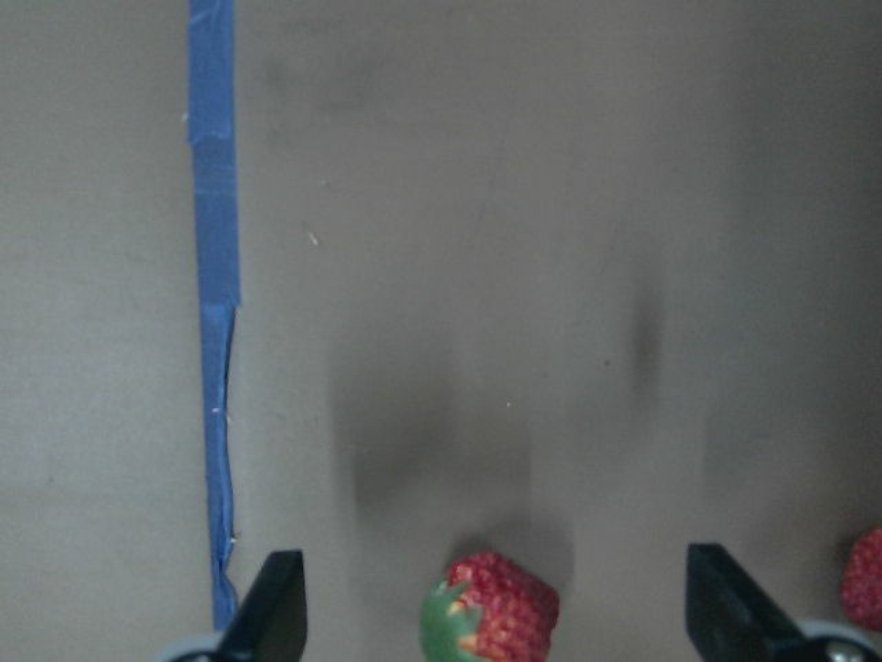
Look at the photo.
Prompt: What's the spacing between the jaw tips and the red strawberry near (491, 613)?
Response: 11 mm, roughly.

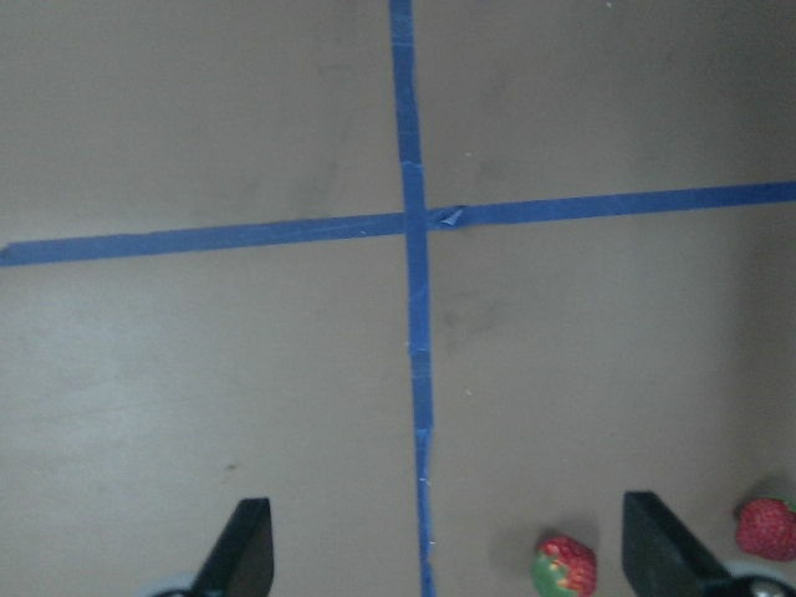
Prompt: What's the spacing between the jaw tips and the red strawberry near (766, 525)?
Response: 230 mm, roughly.

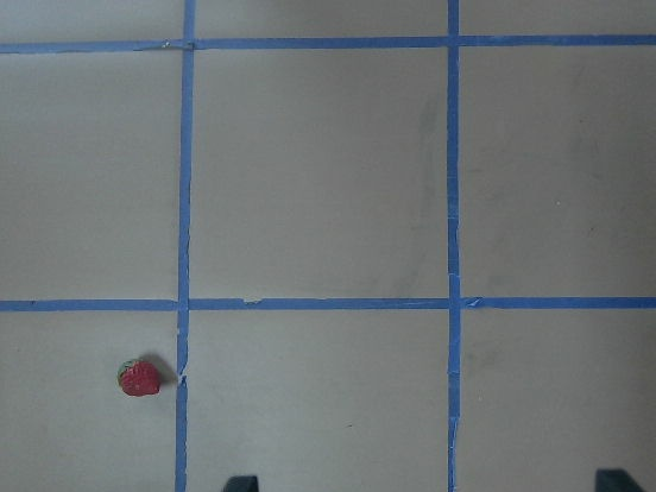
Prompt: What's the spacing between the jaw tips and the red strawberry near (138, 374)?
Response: 379 mm, roughly.

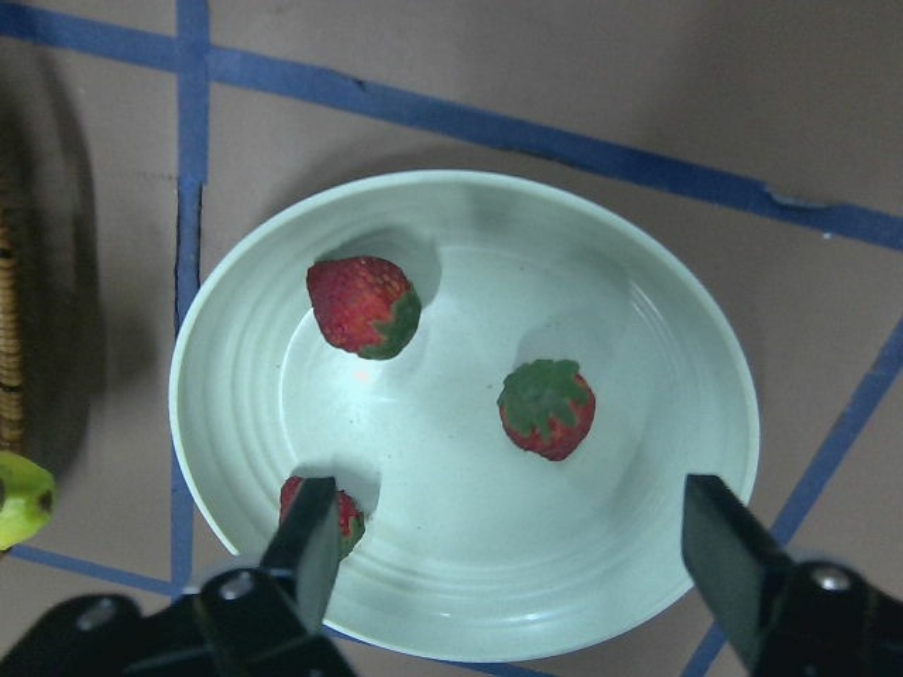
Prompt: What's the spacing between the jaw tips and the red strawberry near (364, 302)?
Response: 73 mm, roughly.

